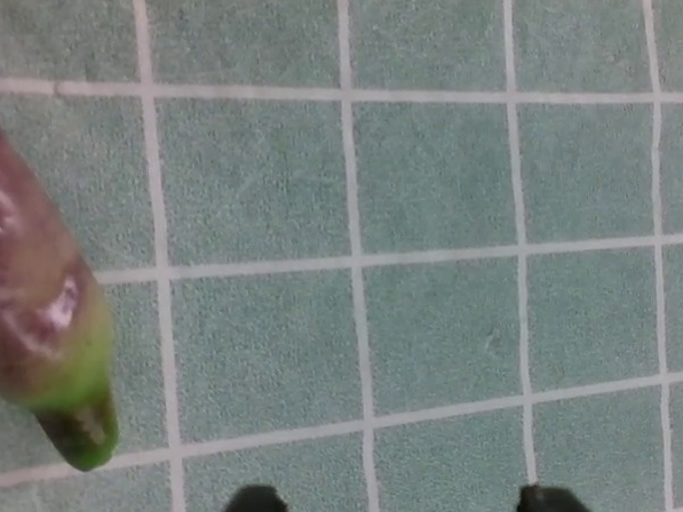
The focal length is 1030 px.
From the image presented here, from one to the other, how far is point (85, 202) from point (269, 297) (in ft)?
0.149

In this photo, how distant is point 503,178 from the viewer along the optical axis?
0.874 ft

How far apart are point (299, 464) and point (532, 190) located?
0.312 feet

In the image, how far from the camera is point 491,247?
26.4 cm

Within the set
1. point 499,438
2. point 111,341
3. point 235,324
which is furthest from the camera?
point 499,438

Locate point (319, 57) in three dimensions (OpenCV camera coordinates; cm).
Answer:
(-0.5, -4.6, 24.3)

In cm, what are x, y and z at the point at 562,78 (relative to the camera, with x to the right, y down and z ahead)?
(5.9, -4.8, 27.7)

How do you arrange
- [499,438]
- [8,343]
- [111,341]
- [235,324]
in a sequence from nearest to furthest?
[8,343] → [111,341] → [235,324] → [499,438]

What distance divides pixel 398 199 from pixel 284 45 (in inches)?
1.78

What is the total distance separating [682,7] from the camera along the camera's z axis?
0.982ft

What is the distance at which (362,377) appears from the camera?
0.245 meters

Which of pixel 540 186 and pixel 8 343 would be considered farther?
pixel 540 186

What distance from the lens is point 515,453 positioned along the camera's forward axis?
10.43 inches

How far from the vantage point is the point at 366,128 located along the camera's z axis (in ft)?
0.816

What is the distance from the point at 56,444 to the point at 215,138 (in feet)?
0.244

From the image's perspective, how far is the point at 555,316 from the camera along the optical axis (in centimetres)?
27.3

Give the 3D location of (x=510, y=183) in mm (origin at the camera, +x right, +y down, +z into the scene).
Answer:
(44, -19, 268)

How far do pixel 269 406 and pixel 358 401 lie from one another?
0.023m

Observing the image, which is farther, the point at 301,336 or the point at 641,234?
the point at 641,234

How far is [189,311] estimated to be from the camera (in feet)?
0.746

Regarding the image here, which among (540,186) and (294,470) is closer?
(294,470)

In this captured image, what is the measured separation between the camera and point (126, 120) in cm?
22.3

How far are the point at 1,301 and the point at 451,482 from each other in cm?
12.4
